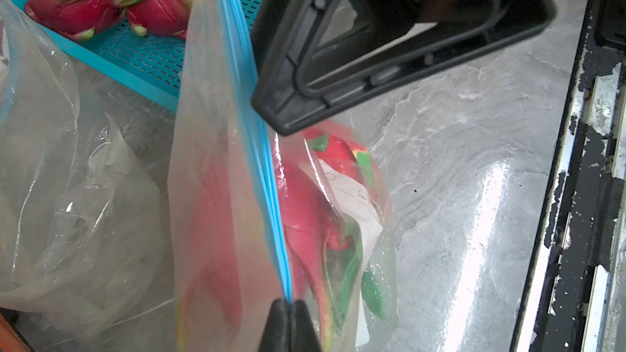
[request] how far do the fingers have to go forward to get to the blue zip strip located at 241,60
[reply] About 2 inches, forward only.
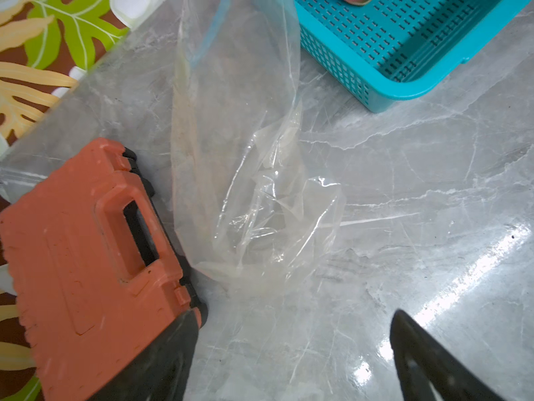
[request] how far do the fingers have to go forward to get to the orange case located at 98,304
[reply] About 5 inches, forward only.
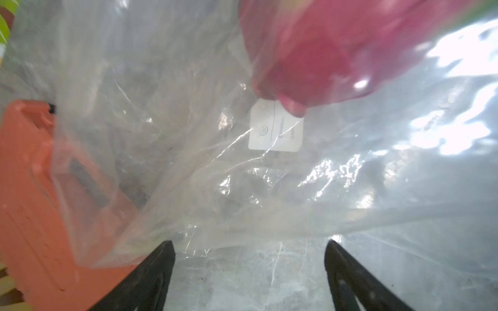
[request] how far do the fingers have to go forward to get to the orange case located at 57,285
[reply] About 2 inches, forward only.
